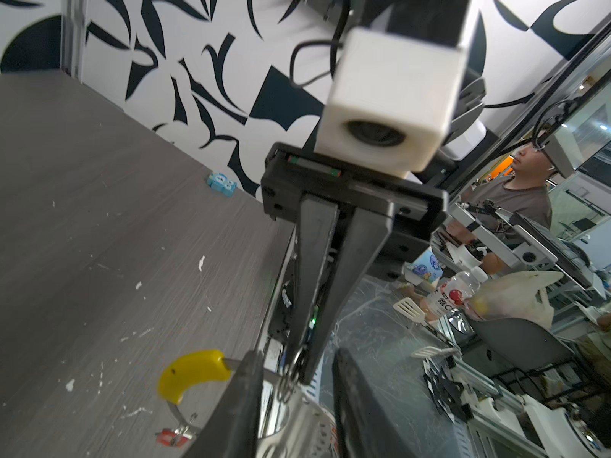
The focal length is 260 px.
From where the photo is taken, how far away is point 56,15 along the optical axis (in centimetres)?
57.1

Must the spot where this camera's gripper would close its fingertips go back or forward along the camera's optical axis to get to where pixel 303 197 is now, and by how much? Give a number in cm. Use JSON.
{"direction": "forward", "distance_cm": 3.3}

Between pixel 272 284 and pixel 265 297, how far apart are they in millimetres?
39

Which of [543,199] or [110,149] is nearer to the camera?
[110,149]

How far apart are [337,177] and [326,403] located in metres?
0.430

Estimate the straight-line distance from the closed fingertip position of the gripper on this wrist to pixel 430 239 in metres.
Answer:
0.098

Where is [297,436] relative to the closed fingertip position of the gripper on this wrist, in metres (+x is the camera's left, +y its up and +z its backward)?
(0.008, -0.226, -0.276)

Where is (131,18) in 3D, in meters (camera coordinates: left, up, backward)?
(0.429, 0.483, -0.594)

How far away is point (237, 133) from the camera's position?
70.4cm

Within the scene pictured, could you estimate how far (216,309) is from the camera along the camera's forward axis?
0.442 meters

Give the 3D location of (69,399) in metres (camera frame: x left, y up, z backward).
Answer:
(0.260, -0.175, -0.279)

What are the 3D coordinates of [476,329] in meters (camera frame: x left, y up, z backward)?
(-0.802, -0.443, -1.258)

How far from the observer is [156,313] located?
38.3cm

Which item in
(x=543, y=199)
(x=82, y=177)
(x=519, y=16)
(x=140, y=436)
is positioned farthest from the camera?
(x=543, y=199)

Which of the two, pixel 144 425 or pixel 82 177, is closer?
pixel 144 425

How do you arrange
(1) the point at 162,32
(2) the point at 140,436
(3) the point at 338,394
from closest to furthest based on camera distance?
(3) the point at 338,394 < (2) the point at 140,436 < (1) the point at 162,32

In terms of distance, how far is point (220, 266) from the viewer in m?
0.505

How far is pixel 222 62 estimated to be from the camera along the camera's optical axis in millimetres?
617

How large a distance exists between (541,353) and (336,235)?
147.3cm

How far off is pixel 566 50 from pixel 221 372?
0.804 meters

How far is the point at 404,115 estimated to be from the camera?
61mm

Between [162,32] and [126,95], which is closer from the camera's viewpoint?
[162,32]

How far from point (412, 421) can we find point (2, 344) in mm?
636

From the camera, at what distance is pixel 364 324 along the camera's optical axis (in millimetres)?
622

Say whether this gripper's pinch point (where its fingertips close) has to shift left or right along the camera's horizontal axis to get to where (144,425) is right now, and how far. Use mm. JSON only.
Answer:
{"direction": "left", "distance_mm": 185}

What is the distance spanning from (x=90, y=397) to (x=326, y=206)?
1.171 ft

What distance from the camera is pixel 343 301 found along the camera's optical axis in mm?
118
